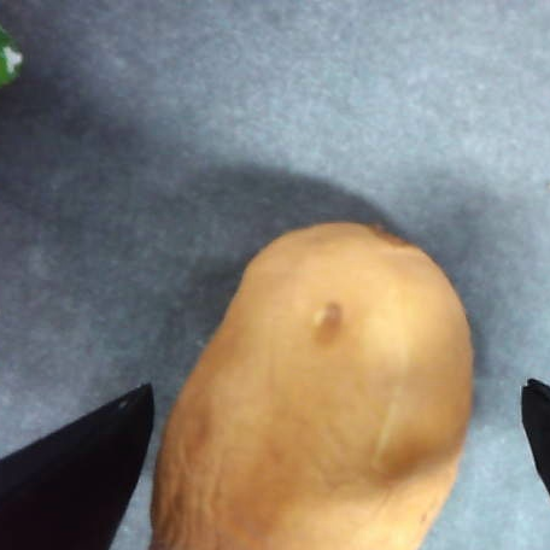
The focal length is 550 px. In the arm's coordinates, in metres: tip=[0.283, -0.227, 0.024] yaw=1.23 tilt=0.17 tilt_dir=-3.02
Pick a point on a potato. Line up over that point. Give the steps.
Potato: pixel (323, 399)
Where the gripper would land: (339, 400)
Error right in the image ≈ 0.000 m
Error up in the image ≈ 0.015 m
Image right, in the arm's axes = (cos(yaw), sin(yaw)) = (cos(1.23), sin(1.23)) = (0.334, 0.942)
Image up, in the arm's axes = (-sin(yaw), cos(yaw)) = (-0.942, 0.334)
Move = error right × image right + error up × image up = 0.000 × (0.334, 0.942) + 0.015 × (-0.942, 0.334) = (-0.014, 0.005) m
Goal = tip + move = (0.283, -0.227) + (-0.014, 0.005) = (0.269, -0.222) m
Length of the move = √((-0.014)² + 0.005²) = 0.015 m
Lined up to begin with (within 0.02 m)? 0.015 < 0.02, so yes
